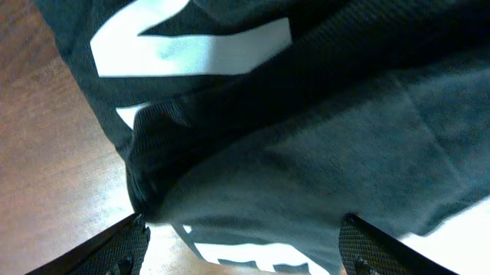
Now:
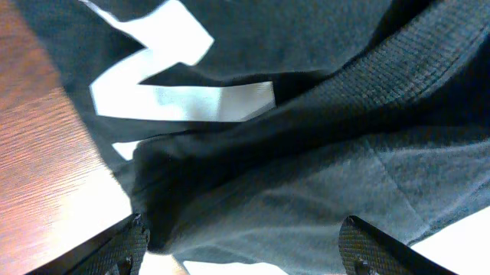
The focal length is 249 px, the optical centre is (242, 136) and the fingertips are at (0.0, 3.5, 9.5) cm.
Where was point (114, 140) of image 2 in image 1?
[117, 104]
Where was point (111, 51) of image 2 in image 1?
[110, 0]
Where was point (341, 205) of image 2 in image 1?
[359, 163]
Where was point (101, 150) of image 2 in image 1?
[103, 121]
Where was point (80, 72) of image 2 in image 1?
[77, 30]
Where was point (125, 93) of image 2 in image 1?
[126, 48]
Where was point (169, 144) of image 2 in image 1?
[173, 107]
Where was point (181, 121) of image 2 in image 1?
[186, 75]
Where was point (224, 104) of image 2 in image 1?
[234, 50]
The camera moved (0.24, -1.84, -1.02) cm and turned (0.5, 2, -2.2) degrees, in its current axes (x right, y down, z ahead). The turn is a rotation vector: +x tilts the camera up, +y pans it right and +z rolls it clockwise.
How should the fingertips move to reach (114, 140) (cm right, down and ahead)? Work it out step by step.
Same point in image 1: (117, 104)
Lens distortion: small
With the camera's turn undone = (117, 104) rotated by (-0.5, -2, 2.2) degrees = (107, 101)
Disparity in y = 101 − 140 = -39 px
Pixels from centre = 101 − 136 = -35 px
Depth = (focal length × move down − pixels from centre × move ahead) / disparity = (249 × (-1.84) − (-35) × (-1.02)) / (-39) = (-458.16 − 35.7) / (-39) = -493.86 / (-39) = 12.7 cm
Right of the camera = (x − centre x) × depth / focal length = (114 − 242) × 12.7 / 249 = -6.5 cm
Down from the camera = (y − centre y) × depth / focal length = (140 − 136) × 12.7 / 249 = 0.2 cm
From the fingertips = (right, down, depth) − fingertips = (-6.5, 0.2, 12.7) − (0.0, 3.5, 9.5) = (-6.5, -3.3, 3.2) cm
Between the fingers? no
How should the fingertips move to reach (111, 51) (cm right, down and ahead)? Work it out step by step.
Same point in image 1: (110, 0)
Lens distortion: small
With the camera's turn undone = (110, 0) rotated by (-0.5, -2, 2.2) degrees = (105, -5)
Disparity in y = -5 − 51 = -56 px
Pixels from centre = -5 − 136 = -141 px
Depth = (focal length × move down − pixels from centre × move ahead) / disparity = (249 × (-1.84) − (-141) × (-1.02)) / (-56) = (-458.16 − 143.82) / (-56) = -601.98 / (-56) = 10.7 cm
Right of the camera = (x − centre x) × depth / focal length = (111 − 242) × 10.7 / 249 = -5.6 cm
Down from the camera = (y − centre y) × depth / focal length = (51 − 136) × 10.7 / 249 = -3.7 cm
From the fingertips = (right, down, depth) − fingertips = (-5.6, -3.7, 10.7) − (0.0, 3.5, 9.5) = (-5.6, -7.2, 1.2) cm
Between the fingers? no
